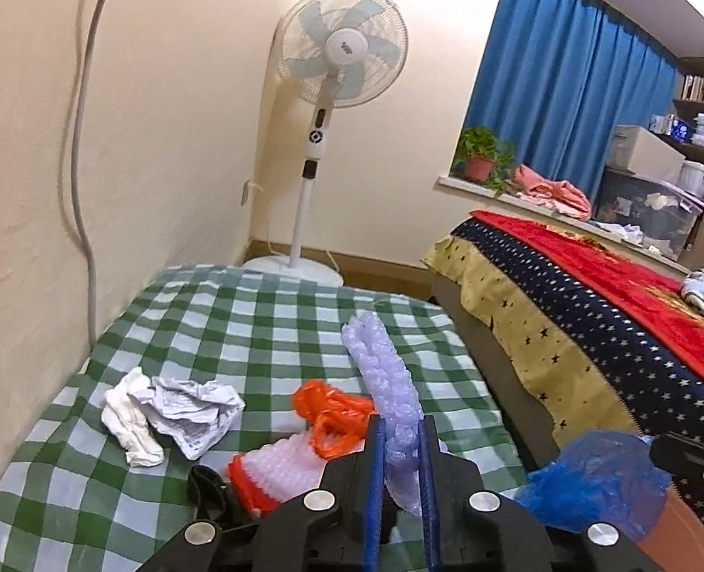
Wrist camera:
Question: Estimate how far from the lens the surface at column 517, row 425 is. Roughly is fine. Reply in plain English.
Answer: From the viewpoint of this photo, the surface at column 517, row 425 is 0.70 m away.

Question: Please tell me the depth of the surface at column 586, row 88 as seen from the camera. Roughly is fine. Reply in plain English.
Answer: The estimated depth of the surface at column 586, row 88 from the camera is 1.99 m.

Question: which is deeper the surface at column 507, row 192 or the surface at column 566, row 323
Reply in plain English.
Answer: Comparing the surface at column 507, row 192 with the surface at column 566, row 323, the object at greater depth is the surface at column 507, row 192.

